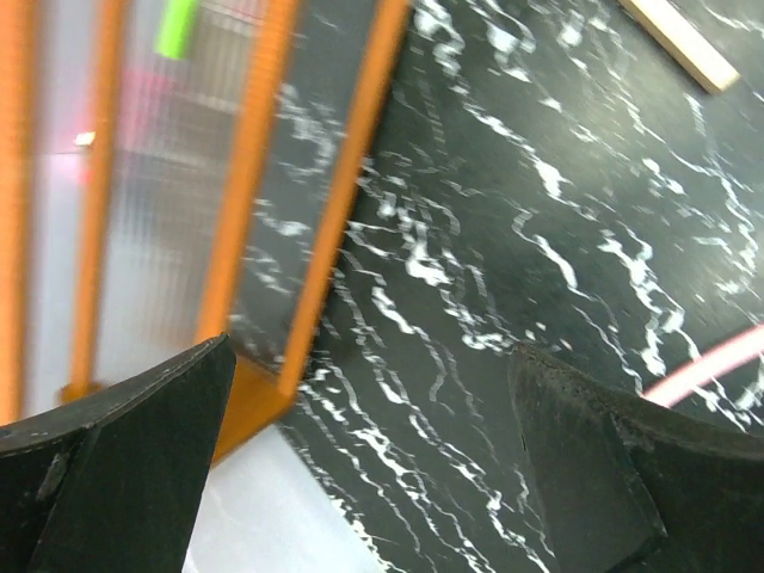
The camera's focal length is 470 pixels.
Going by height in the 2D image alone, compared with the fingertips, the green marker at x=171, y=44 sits higher.
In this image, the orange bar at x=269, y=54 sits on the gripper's left.
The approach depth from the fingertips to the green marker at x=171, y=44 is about 21.3 cm.
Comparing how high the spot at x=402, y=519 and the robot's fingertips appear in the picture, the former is lower.
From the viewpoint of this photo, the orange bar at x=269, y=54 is 25.7 cm away.
